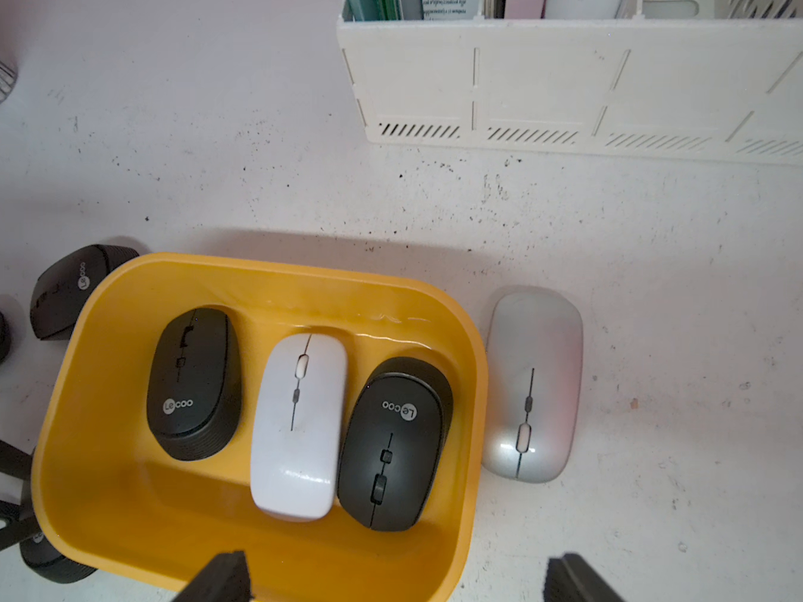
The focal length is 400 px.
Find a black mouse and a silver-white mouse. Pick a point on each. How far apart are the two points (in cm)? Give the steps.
Black mouse: pixel (402, 414), depth ≈ 23.7 cm
Silver-white mouse: pixel (537, 322), depth ≈ 25.4 cm
Difference across the image ≈ 10.0 cm
Depth difference = 25.4 - 23.7 = 1.7 cm
Distance = sqrt(difference across the image^2 + depth difference^2) = sqrt(10.0^2 + 1.7^2) = 10.1 cm
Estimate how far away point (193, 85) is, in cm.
36.1
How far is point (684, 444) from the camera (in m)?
0.242
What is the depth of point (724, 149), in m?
0.268
